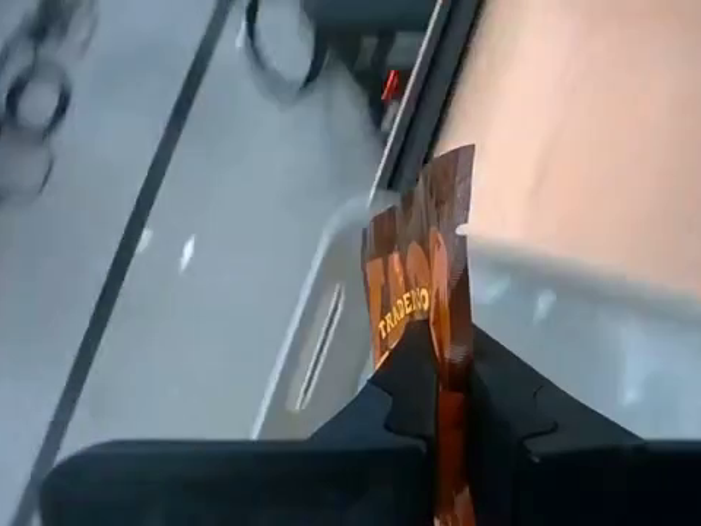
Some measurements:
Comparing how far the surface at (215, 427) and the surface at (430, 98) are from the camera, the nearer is the surface at (430, 98).
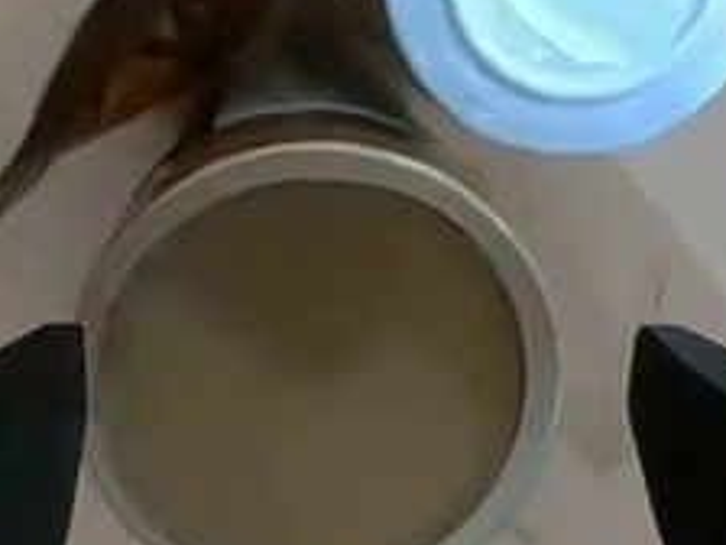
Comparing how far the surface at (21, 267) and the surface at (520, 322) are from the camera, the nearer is the surface at (520, 322).
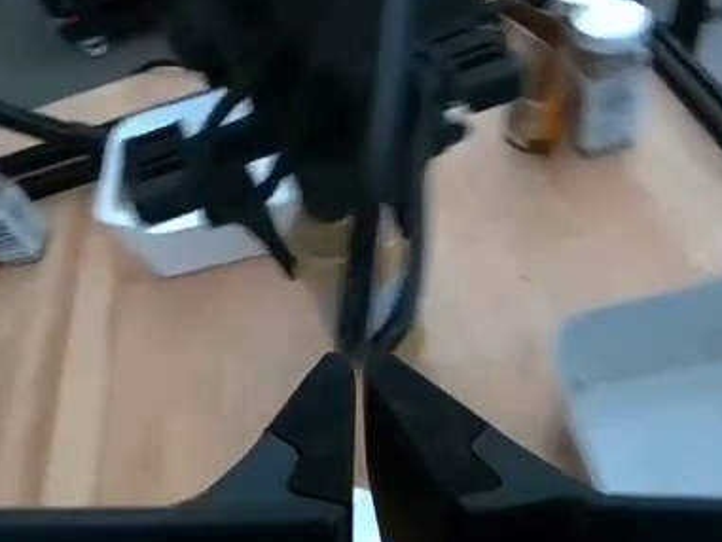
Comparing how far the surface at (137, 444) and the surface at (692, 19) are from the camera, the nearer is the surface at (137, 444).
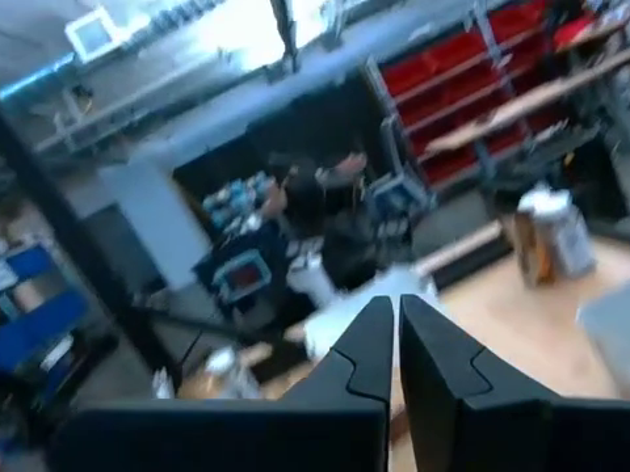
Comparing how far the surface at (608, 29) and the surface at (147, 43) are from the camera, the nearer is the surface at (608, 29).
